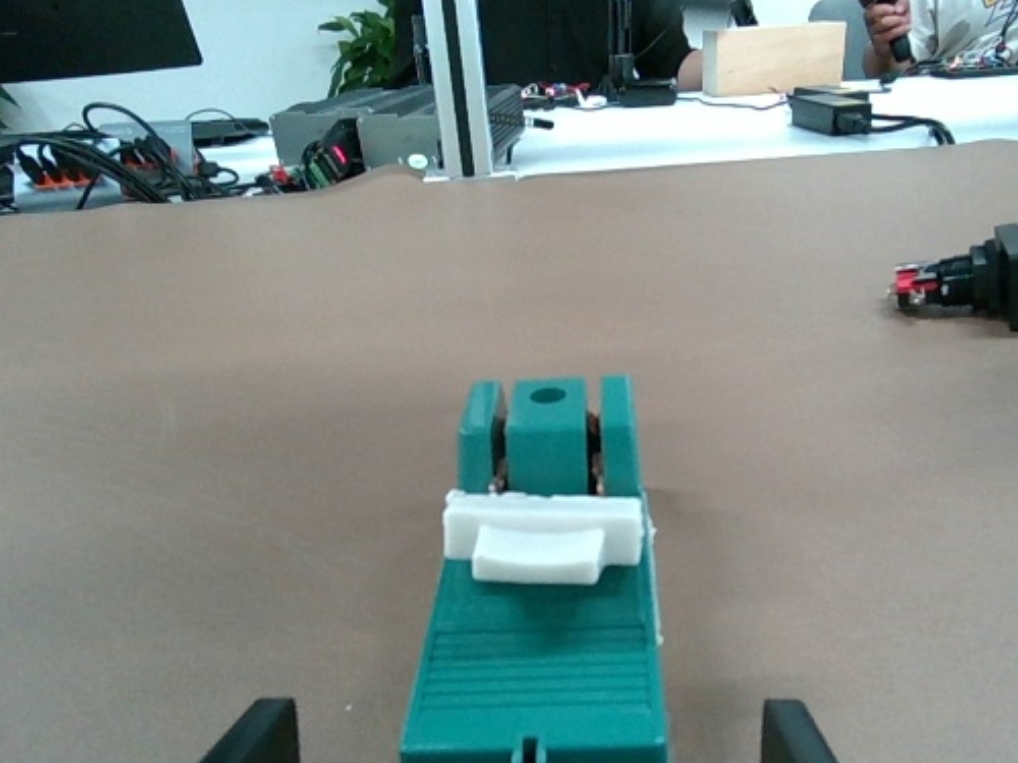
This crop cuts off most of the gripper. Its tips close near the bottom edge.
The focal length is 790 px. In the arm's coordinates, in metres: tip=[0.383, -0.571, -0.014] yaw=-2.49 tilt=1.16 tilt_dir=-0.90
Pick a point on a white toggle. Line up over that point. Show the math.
White toggle: pixel (544, 536)
Spot straight below the gripper: (528, 746)
Error right in the picture: about 0.007 m
Error up in the picture: about 0.019 m
Picture right, in the arm's axes = (cos(yaw), sin(yaw)) = (cos(-2.49), sin(-2.49)) = (-0.795, -0.606)
Picture up, in the arm's axes = (-sin(yaw), cos(yaw)) = (0.606, -0.795)
Move = error right * picture right + error up * picture up = 0.007 * (-0.795, -0.606) + 0.019 * (0.606, -0.795) = (0.006, -0.019) m
Target = tip + move = (0.383, -0.571) + (0.006, -0.019) = (0.389, -0.590) m
Distance to move = sqrt(0.006^2 + (-0.019)^2) = 0.01992 m
Already lined up (within 0.02 m)? 0.01992 < 0.02, so yes
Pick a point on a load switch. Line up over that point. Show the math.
Load switch: pixel (544, 605)
Spot straight below the gripper: (528, 746)
Error right in the picture: about 0.006 m
Error up in the picture: about 0.005 m
Picture right, in the arm's axes = (cos(yaw), sin(yaw)) = (cos(-2.49), sin(-2.49)) = (-0.795, -0.606)
Picture up, in the arm's axes = (-sin(yaw), cos(yaw)) = (0.606, -0.795)
Move = error right * picture right + error up * picture up = 0.006 * (-0.795, -0.606) + 0.005 * (0.606, -0.795) = (-0.002, -0.008) m
Target = tip + move = (0.383, -0.571) + (-0.002, -0.008) = (0.381, -0.579) m
Distance to move = sqrt((-0.002)^2 + (-0.008)^2) = 0.008 m
Already lined up (within 0.02 m)? 0.008 < 0.02, so yes
